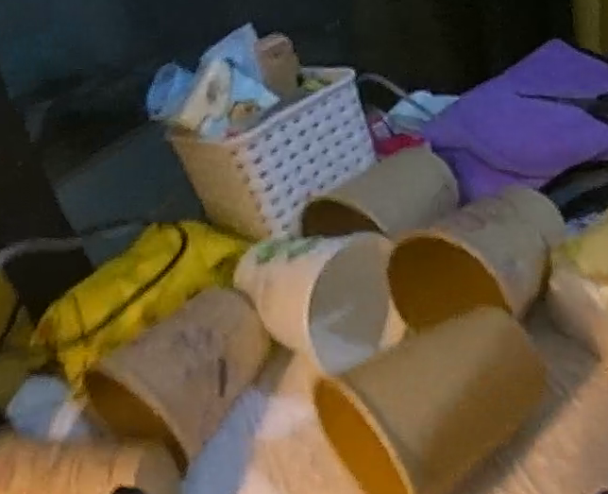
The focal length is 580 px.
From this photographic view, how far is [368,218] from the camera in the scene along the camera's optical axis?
0.305 meters

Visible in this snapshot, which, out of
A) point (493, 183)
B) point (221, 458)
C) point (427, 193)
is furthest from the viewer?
point (493, 183)

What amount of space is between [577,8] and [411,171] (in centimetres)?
70.9

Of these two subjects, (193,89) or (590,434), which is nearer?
(590,434)

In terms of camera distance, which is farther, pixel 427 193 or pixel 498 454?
pixel 427 193

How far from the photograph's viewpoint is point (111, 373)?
0.805 feet

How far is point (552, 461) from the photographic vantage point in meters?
0.212

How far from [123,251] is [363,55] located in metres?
0.602

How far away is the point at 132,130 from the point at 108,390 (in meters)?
0.263

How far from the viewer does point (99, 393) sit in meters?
0.271

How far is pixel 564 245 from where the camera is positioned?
26.8cm

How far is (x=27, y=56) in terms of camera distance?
382mm

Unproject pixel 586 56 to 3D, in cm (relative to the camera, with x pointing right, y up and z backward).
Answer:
(24.0, 17.7, -44.8)

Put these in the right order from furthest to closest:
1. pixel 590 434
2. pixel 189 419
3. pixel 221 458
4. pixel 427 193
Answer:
pixel 427 193 → pixel 221 458 → pixel 189 419 → pixel 590 434

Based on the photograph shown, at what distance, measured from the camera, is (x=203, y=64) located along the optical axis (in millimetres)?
343

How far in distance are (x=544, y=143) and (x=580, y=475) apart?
24.5cm

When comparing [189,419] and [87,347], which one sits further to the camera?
[87,347]

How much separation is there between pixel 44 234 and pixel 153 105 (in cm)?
11.6

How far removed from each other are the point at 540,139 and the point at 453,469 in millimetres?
268

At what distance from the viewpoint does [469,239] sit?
9.73 inches

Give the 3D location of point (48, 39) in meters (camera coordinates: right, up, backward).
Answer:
(-0.196, 0.165, -0.395)

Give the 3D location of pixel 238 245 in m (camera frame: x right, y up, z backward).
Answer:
(-0.040, 0.002, -0.350)

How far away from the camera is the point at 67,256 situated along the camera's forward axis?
36.3 cm
